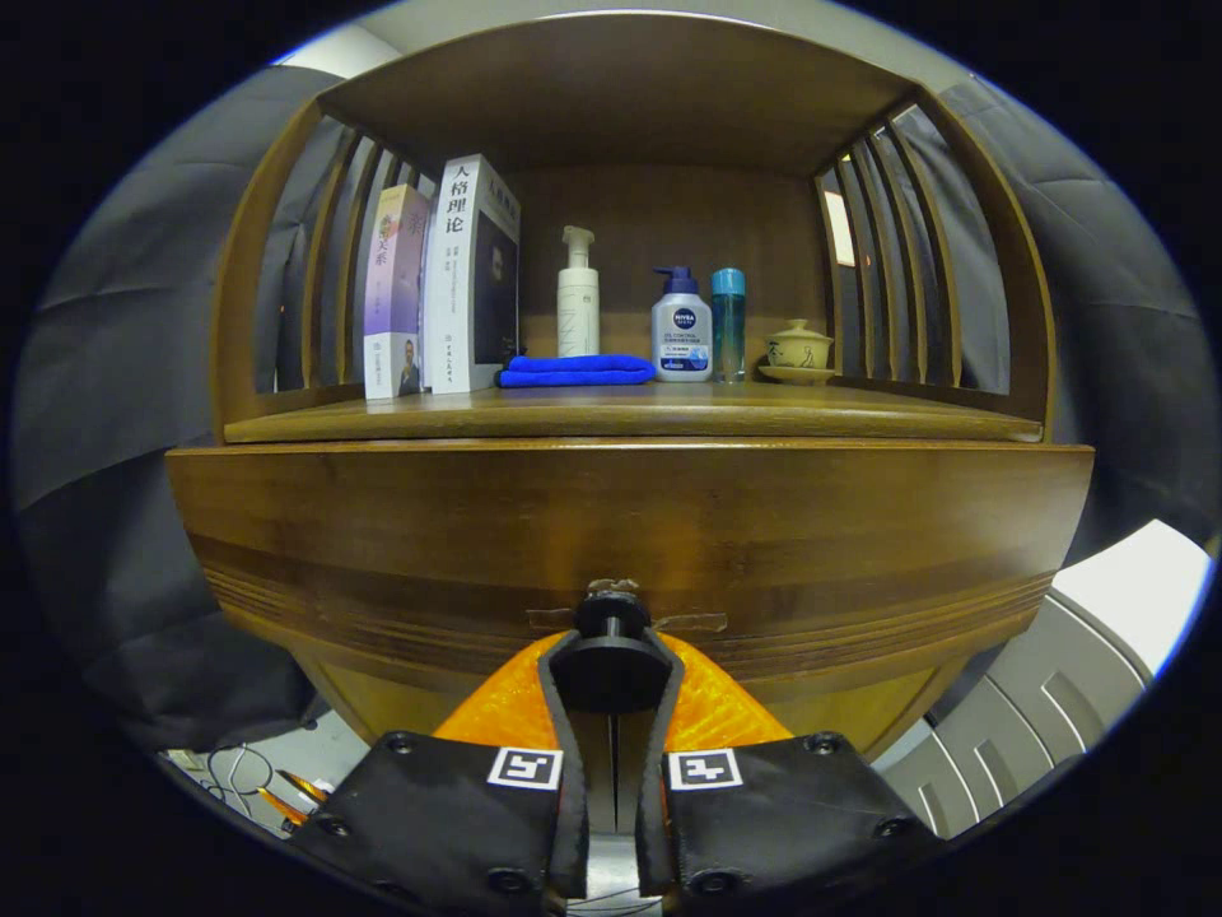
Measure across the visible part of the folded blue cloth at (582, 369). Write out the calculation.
Actual span: about 13.6 cm
Opposite edges: (500, 372), (655, 368)
Apparent span = sqrt((655 - 500)^2 + (372 - 368)^2) = 155 px
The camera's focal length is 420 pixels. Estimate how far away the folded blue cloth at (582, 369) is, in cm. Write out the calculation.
Distance = focal length * actual span / apparent span = 420 * 13.6 / 155 = 36.9 cm
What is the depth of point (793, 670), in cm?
16.2
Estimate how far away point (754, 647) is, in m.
0.16
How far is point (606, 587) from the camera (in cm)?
15.2
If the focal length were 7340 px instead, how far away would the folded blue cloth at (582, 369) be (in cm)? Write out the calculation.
Distance = focal length * actual span / apparent span = 7340 * 13.6 / 155 = 644.0 cm
